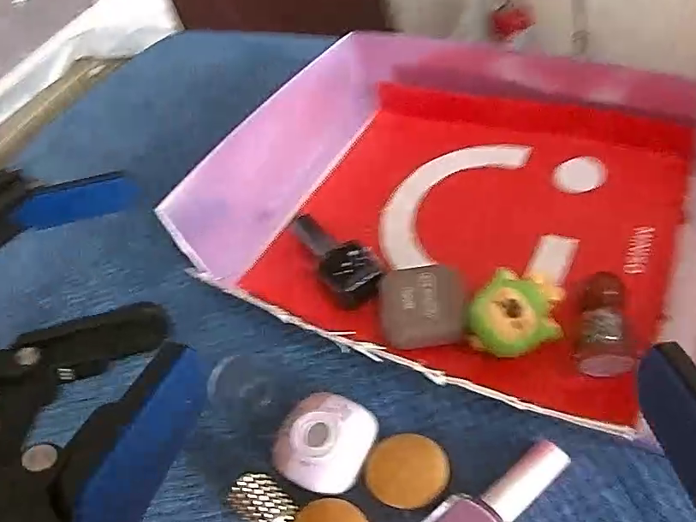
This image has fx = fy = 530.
I'm curious how wide the green toy seen at (510, 319) is. Measure in cm.
4.9 centimetres
